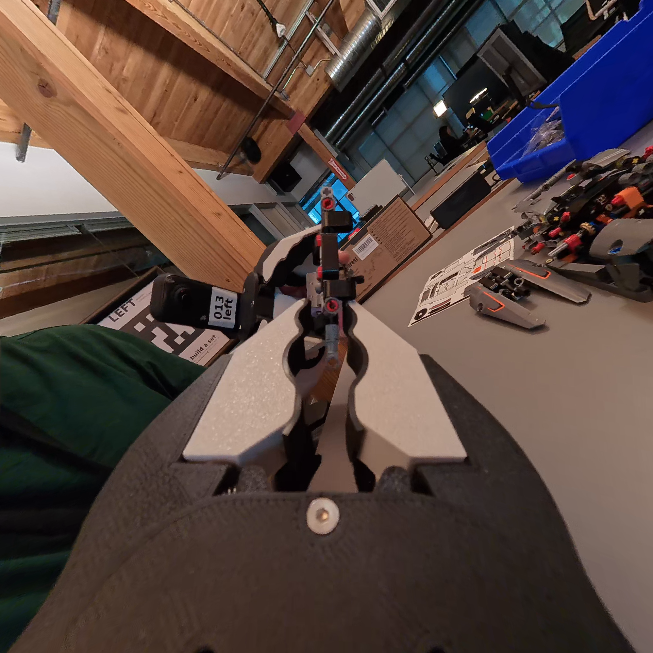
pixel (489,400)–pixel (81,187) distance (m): 3.1
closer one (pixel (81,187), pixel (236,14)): pixel (81,187)
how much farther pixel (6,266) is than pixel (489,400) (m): 2.0
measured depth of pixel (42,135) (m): 0.7
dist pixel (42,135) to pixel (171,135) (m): 3.6
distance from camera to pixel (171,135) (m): 3.5
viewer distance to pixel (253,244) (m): 0.8
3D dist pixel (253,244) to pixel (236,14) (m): 3.8
